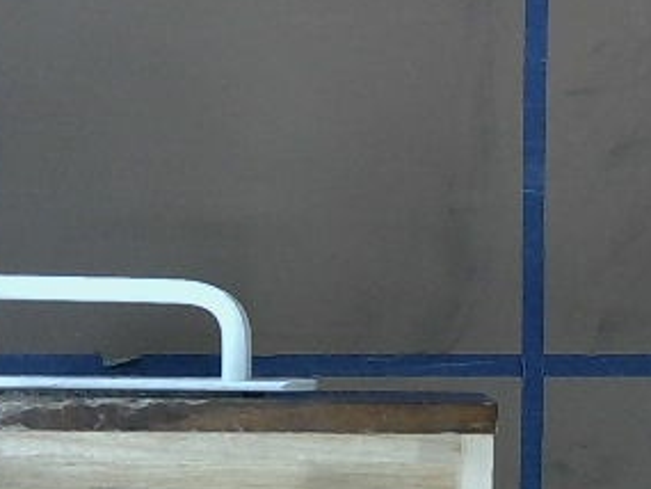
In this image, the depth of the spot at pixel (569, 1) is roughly 0.461 metres.
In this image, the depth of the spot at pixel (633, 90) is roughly 0.459 metres.
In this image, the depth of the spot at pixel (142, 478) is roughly 0.369 metres.
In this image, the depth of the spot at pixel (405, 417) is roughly 0.293 metres.
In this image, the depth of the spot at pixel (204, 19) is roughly 0.478 metres.
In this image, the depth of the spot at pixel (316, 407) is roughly 0.296 metres.
